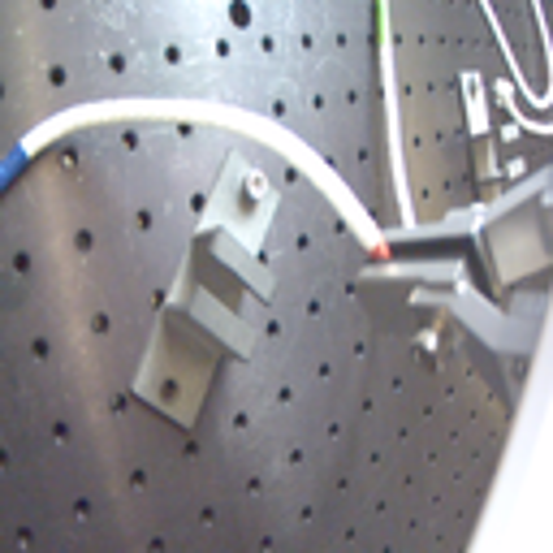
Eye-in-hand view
**So how far away from us is the spot at pixel (239, 205) in this picture? Answer in cm. Return JSON.**
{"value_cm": 19.1}

**What's the distance from my viewpoint to the spot at pixel (127, 101)? Answer in cm. Return JSON.**
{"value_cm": 14.9}

**What is the depth value of the fixture at pixel (213, 308)? Answer in cm. Return JSON.**
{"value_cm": 15.7}

**does the spot at pixel (421, 524) sit further than 11 cm away from the lens
Return JSON.**
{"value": true}

